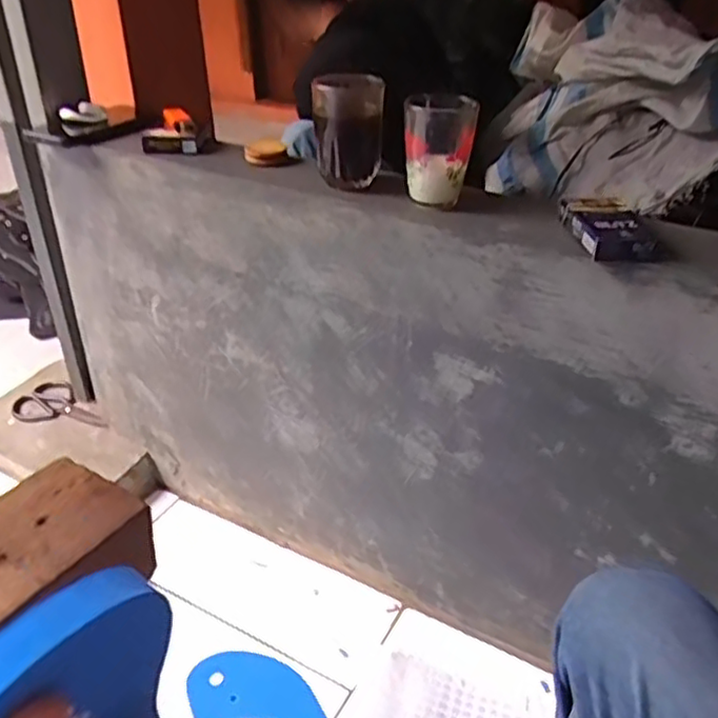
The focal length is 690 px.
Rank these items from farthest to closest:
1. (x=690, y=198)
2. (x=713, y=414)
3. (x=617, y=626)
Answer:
(x=690, y=198) > (x=713, y=414) > (x=617, y=626)

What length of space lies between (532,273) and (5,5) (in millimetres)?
680

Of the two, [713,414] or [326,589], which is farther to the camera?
[326,589]

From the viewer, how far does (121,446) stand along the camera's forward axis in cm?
106.8

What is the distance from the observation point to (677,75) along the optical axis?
172.9cm

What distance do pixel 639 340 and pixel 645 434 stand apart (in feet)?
0.310

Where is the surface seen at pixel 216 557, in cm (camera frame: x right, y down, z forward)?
(-20.1, 28.0, 97.2)

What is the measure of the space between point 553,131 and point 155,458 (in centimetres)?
124.0

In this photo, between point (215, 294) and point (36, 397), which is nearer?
point (215, 294)

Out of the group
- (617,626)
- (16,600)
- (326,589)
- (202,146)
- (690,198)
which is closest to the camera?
(16,600)

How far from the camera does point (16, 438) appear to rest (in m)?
1.099

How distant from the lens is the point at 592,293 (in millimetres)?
576

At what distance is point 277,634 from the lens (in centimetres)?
86.2

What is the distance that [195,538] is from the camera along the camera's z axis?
3.295 ft

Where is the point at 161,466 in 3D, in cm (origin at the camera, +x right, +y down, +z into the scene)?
(-30.3, 16.6, 105.9)

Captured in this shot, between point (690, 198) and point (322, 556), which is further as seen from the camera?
point (690, 198)

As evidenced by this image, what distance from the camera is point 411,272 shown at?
66.3cm

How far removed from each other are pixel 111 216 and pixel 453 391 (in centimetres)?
47.5

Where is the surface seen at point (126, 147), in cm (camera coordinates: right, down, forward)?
(-26.3, -23.9, 78.2)

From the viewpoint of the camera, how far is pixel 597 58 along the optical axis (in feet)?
6.046

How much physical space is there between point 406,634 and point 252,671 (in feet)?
0.909

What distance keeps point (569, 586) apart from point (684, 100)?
1.458 m

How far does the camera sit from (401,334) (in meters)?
0.705
